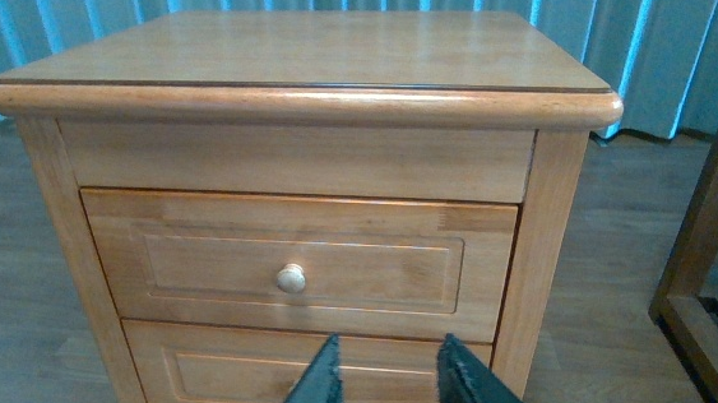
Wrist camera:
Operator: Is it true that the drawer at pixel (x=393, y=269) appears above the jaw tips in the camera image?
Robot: Yes.
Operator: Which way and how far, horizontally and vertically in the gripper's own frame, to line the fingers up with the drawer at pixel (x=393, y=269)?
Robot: In the end effector's frame, pointing the fingers straight at the drawer at pixel (x=393, y=269) calls for a shift of 4 cm right and 18 cm down.
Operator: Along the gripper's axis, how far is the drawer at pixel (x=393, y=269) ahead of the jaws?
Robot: To be level with the drawer at pixel (x=393, y=269), the gripper must still advance 29 cm.
